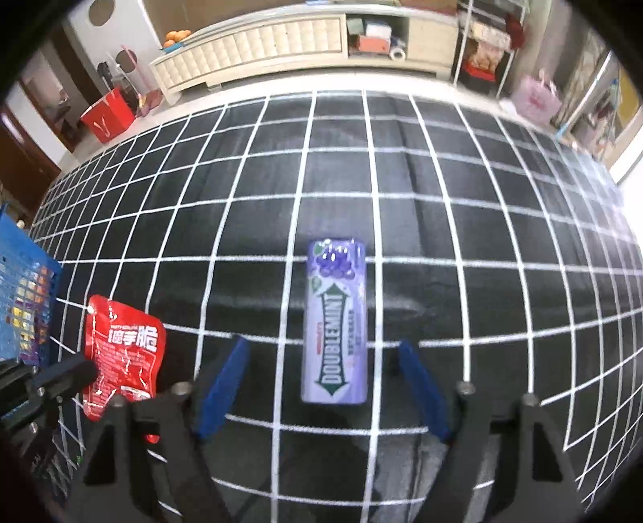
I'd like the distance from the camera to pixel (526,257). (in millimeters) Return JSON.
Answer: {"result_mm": 130}
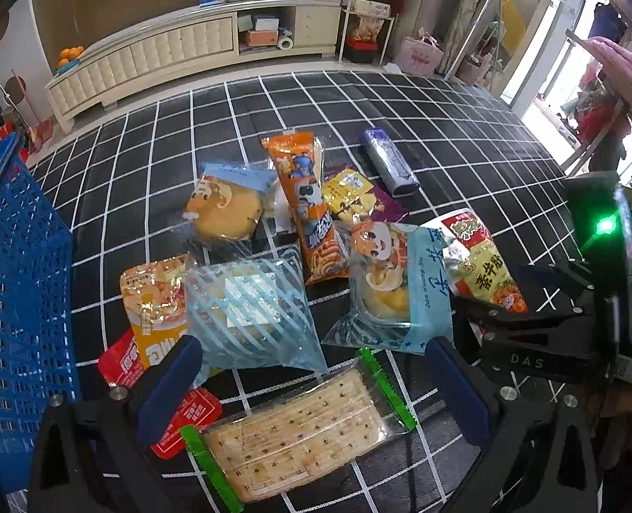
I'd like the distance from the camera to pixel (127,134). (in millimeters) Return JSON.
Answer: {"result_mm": 250}
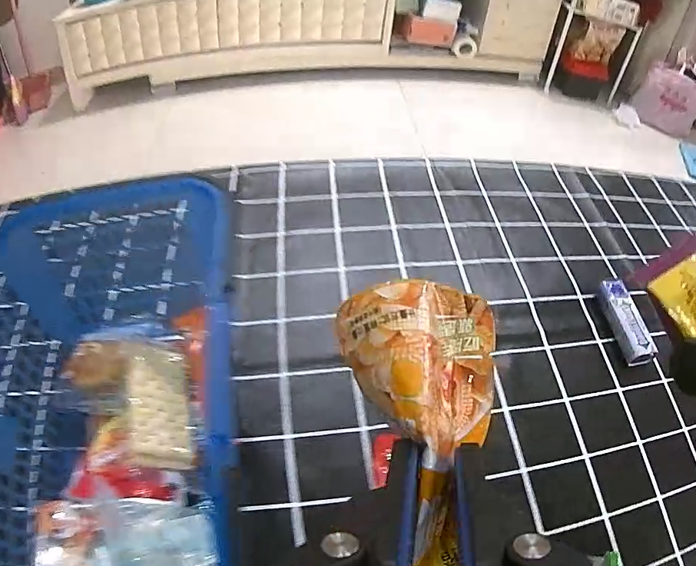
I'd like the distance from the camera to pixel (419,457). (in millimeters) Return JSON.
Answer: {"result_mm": 103}
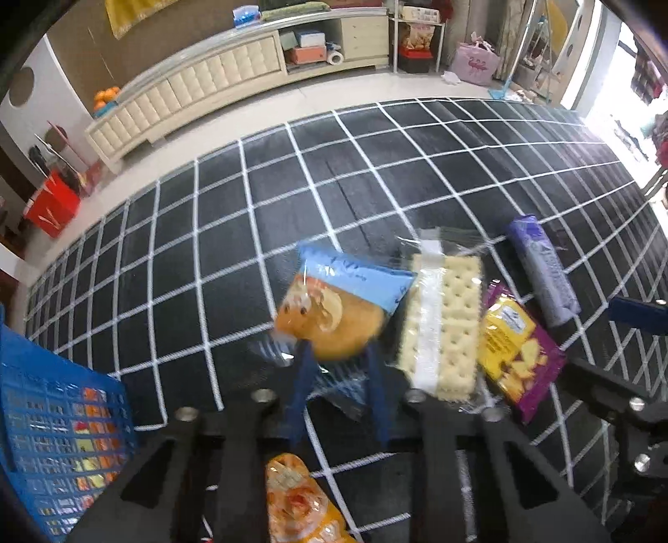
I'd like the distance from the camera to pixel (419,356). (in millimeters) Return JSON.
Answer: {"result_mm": 120}
